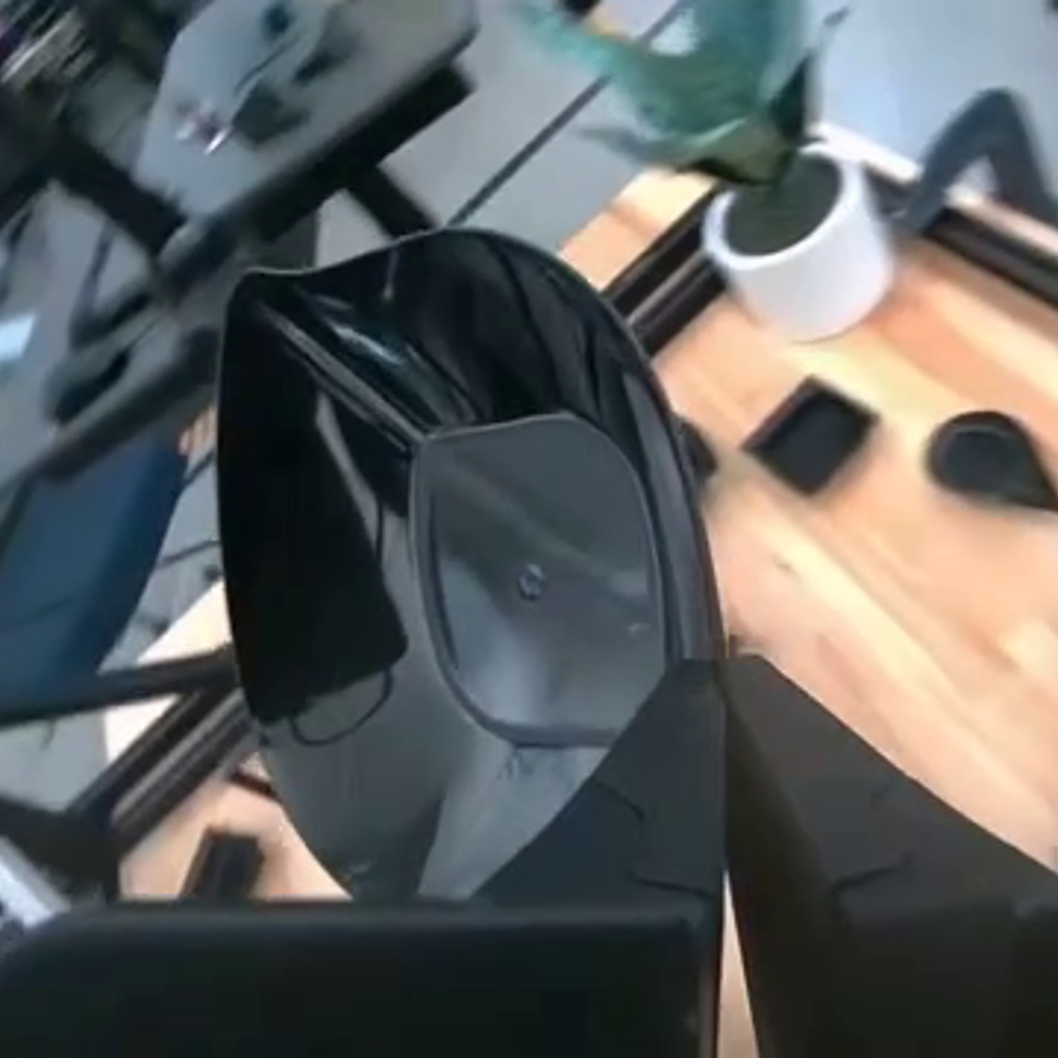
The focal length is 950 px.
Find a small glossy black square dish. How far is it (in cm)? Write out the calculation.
Location: (806, 439)
Edges: (775, 475), (842, 398)
Span in pixels = sqrt((842 - 775)^2 + (475 - 398)^2) = 102 px
Physical span: about 5.9 cm
Depth = focal length * physical span / span in pixels = 950 * 5.9 / 102 = 55.0 cm
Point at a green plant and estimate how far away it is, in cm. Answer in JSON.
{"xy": [724, 92], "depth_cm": 46.1}
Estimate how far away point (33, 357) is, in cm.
112.5
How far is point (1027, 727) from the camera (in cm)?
41.9
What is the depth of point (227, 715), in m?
0.707
